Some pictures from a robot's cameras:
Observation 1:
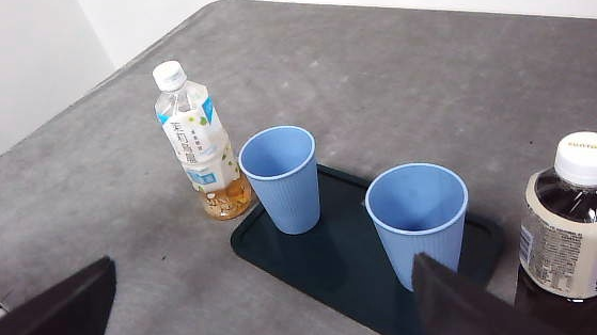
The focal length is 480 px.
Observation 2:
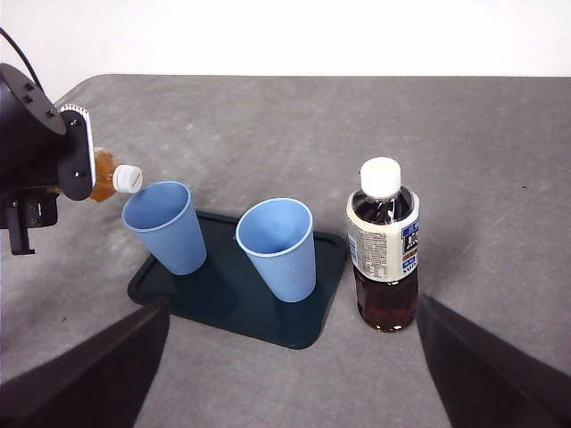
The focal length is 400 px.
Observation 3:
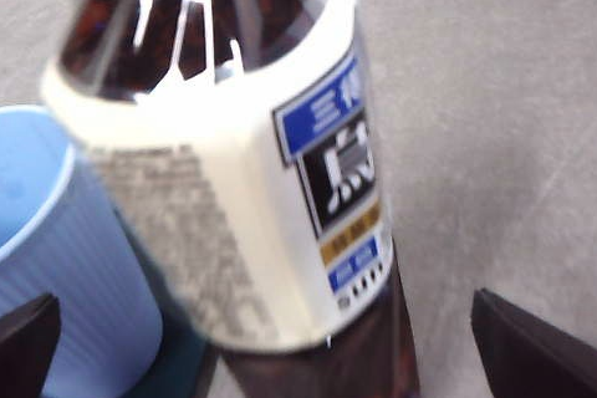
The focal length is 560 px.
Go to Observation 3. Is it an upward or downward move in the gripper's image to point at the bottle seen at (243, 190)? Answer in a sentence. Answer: Go up to aim at the bottle seen at (243, 190).
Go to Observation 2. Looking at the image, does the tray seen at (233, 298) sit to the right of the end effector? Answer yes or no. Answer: No.
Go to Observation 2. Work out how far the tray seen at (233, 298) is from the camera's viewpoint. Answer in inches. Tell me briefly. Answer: Estimated at 19.3 inches.
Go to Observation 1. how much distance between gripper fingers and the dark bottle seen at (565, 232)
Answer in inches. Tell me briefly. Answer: About 9.7 inches from the dark bottle seen at (565, 232).
